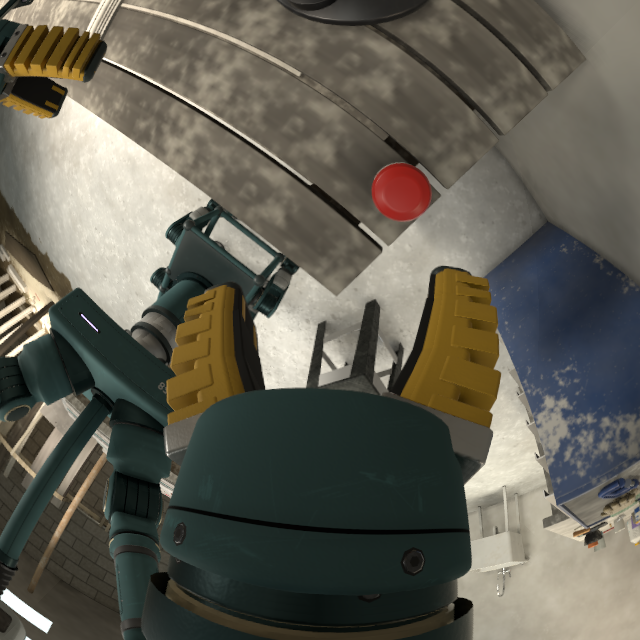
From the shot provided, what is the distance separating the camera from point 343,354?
1.497 m

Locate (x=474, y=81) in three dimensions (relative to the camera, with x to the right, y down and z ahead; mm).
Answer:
(174, -268, 197)

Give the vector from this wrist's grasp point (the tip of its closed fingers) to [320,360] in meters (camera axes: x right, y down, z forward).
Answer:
(-0.004, 0.173, 1.041)

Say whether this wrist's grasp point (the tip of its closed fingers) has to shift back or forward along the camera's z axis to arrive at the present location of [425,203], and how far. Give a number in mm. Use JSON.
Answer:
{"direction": "forward", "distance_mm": 129}

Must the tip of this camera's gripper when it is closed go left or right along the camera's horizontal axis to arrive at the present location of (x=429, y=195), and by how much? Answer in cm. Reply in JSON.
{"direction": "right", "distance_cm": 10.2}

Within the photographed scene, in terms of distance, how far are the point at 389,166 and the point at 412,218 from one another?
0.190ft

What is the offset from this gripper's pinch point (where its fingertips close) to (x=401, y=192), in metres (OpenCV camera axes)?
(0.073, -0.121, 0.126)

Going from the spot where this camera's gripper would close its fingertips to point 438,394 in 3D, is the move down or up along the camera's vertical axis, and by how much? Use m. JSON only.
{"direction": "down", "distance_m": 0.021}

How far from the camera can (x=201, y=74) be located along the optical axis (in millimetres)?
244

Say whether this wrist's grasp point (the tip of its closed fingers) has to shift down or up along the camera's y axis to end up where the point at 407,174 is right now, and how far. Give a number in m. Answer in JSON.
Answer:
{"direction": "up", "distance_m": 0.136}

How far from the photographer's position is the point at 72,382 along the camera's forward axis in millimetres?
399

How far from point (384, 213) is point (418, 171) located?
0.057 m

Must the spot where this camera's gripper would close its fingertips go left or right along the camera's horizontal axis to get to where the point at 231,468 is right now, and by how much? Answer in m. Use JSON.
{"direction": "left", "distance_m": 0.020}

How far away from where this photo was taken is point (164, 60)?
229mm

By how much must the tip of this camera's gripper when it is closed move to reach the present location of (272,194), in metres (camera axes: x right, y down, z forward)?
(-0.068, -0.159, 0.214)

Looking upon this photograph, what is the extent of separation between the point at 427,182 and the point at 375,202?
5.7 centimetres

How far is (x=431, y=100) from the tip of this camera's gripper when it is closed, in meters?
0.290

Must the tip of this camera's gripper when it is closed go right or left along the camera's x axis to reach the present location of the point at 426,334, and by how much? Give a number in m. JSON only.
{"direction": "right", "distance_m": 0.026}

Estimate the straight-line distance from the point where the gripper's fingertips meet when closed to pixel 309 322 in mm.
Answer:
1307

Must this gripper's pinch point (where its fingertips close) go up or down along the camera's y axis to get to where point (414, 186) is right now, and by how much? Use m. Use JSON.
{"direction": "up", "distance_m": 0.126}
